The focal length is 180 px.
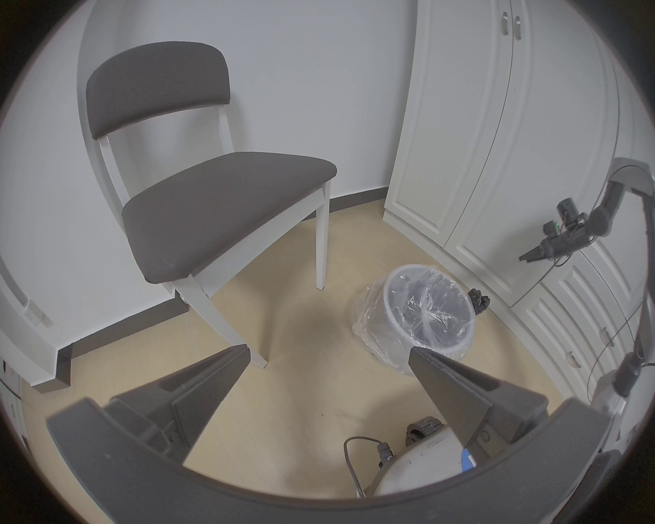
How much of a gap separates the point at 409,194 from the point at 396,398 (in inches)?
32.93

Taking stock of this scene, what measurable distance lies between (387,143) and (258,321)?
115.1 cm

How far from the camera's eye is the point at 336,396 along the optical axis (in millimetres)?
406

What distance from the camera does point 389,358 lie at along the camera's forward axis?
316 millimetres

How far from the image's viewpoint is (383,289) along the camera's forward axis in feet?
1.212

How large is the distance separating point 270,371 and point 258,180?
48.5 cm

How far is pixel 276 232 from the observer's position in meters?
0.284

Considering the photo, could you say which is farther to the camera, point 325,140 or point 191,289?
point 325,140

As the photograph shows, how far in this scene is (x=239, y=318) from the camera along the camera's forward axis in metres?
0.549

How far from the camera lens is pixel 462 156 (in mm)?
493

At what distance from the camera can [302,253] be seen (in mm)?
787

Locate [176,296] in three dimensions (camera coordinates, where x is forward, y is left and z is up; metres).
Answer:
(0.483, 0.515, -0.117)

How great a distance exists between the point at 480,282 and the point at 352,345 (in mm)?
621

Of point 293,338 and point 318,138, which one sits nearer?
point 293,338

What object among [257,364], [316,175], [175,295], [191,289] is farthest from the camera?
[175,295]

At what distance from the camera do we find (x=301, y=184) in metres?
0.271

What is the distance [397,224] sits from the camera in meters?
0.935

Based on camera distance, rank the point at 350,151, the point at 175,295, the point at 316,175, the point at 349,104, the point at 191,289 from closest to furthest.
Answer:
the point at 191,289 < the point at 316,175 < the point at 175,295 < the point at 349,104 < the point at 350,151

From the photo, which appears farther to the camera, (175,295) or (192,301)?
(175,295)

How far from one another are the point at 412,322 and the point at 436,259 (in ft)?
1.831

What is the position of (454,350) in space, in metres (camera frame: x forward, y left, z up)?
(0.270, -0.244, -0.169)

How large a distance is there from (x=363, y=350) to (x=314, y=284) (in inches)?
11.87

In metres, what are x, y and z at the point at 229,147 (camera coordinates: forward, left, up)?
(0.454, 0.312, 0.366)
